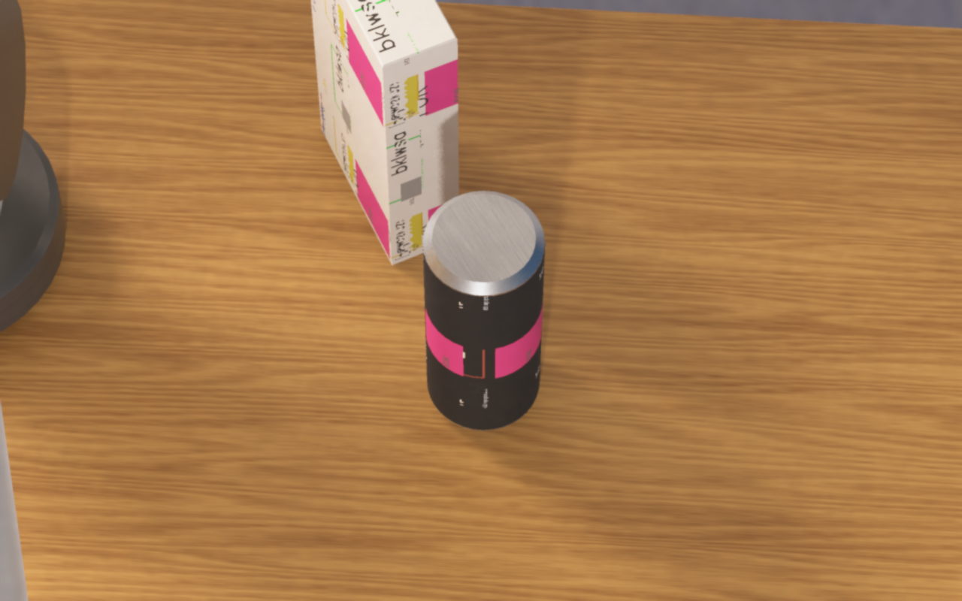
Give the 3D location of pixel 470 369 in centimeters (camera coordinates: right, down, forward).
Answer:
(-0.5, 3.1, 135.0)

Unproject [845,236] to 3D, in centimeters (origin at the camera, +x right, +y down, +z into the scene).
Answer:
(17.7, -3.1, 145.8)

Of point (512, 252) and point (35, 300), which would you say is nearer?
point (512, 252)

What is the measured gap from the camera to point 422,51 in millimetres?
1307

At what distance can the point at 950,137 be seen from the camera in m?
1.487

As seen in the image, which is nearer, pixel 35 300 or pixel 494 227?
pixel 494 227

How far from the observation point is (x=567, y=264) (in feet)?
4.757

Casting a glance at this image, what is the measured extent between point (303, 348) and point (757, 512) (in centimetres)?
22.9

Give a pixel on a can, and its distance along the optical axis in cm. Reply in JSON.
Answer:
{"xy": [483, 309], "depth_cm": 130.1}

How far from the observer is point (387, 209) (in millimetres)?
1409

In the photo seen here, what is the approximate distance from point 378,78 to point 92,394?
219 mm

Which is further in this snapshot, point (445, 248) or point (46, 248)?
point (46, 248)

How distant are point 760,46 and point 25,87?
0.375 meters

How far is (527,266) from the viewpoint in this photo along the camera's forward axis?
1.295 metres

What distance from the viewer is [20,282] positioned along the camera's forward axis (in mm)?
1408

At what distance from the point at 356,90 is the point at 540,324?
0.137 metres

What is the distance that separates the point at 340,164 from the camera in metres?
1.477

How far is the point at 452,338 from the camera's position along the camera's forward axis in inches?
52.44
